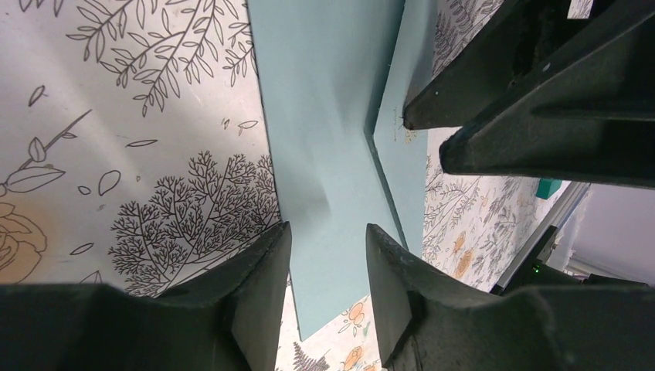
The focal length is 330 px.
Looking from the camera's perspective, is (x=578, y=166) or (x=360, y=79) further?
(x=360, y=79)

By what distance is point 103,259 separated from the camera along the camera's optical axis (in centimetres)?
10.5

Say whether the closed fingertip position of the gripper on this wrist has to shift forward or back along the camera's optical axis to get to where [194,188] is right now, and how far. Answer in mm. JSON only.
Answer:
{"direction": "back", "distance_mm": 31}

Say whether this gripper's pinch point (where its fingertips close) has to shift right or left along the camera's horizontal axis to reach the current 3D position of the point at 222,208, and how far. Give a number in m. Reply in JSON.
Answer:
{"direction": "left", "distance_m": 0.039}

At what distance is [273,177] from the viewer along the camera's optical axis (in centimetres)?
13.9

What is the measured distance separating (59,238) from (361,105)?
12.6 centimetres

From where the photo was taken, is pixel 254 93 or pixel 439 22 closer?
pixel 254 93

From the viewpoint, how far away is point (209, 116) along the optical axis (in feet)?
0.374

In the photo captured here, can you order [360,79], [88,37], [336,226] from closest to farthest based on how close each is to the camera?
[88,37], [360,79], [336,226]

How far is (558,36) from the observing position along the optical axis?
16.0 centimetres

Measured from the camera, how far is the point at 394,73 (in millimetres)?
168

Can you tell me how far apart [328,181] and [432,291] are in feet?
0.310

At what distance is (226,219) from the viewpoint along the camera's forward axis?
0.131m

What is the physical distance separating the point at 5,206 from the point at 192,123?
5.3 cm

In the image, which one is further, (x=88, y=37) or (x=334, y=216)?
(x=334, y=216)

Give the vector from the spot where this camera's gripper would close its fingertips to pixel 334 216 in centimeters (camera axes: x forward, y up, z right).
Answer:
(2.3, 0.4, 0.5)

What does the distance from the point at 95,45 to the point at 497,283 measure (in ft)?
1.631

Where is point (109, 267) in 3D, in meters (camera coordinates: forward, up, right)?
(0.107, -0.025, -0.072)

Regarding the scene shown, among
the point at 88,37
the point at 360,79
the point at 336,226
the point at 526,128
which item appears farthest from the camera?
the point at 336,226

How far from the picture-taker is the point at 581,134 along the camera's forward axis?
0.118 meters

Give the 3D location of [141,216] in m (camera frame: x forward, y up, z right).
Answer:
(0.109, -0.009, -0.062)

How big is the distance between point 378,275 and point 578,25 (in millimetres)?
156

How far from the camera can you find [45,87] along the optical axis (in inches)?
3.29

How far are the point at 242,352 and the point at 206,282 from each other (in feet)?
0.066

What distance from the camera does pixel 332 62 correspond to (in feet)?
0.459

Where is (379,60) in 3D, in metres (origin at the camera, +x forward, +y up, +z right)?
(0.158, 0.061, 0.024)

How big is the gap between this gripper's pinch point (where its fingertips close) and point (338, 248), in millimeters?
38
